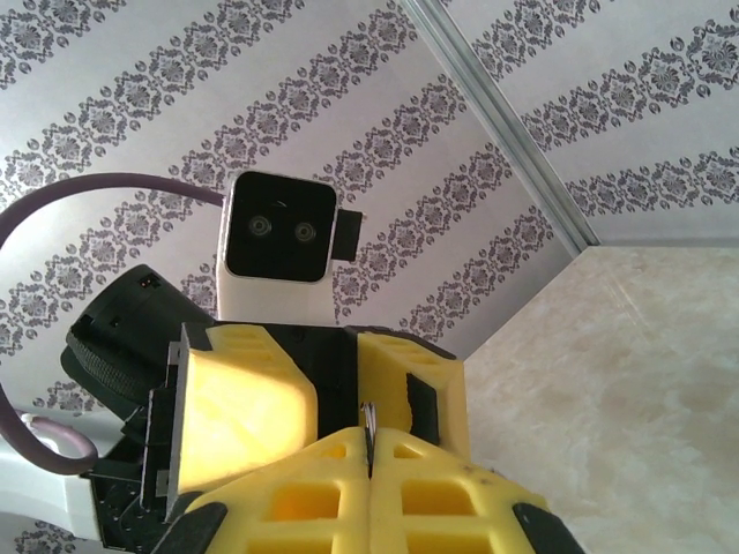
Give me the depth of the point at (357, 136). 70.8 cm
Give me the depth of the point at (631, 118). 55.8 cm
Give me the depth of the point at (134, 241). 65.0 cm
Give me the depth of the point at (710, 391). 38.7 cm
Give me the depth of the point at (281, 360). 11.4 cm
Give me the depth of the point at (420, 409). 11.7 cm
